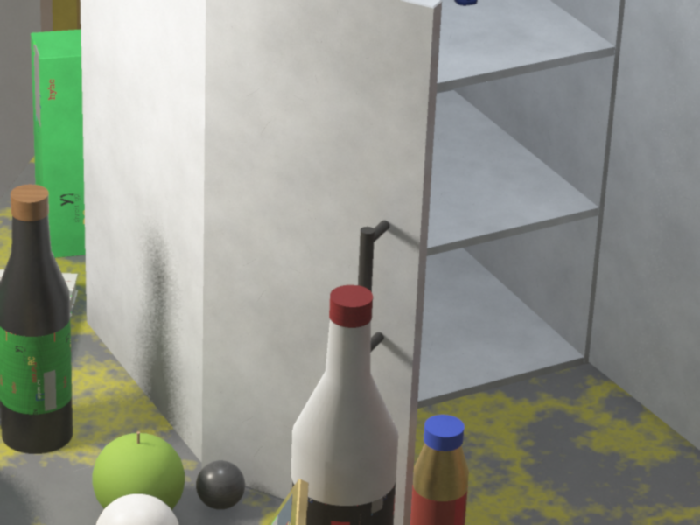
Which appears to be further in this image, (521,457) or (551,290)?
(551,290)

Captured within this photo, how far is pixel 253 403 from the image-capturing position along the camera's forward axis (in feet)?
6.47

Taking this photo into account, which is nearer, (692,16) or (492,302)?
(692,16)

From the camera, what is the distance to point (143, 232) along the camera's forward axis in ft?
6.75

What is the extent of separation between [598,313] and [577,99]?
19.4 cm

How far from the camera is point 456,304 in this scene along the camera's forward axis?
2.27m

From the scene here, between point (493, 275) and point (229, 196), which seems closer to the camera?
point (229, 196)

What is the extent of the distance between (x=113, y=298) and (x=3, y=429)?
168 millimetres

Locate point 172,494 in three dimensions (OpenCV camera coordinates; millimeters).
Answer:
(-140, 184, 1946)

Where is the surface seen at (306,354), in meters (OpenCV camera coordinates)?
(-0.034, 0.072, 1.924)

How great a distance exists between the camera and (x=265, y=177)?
6.121 feet

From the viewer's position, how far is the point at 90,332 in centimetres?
221.7

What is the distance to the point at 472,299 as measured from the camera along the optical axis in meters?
2.28

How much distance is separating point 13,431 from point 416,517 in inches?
14.48

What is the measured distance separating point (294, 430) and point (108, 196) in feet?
1.41

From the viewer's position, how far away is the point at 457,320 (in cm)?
224.4

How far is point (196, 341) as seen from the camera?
2000mm
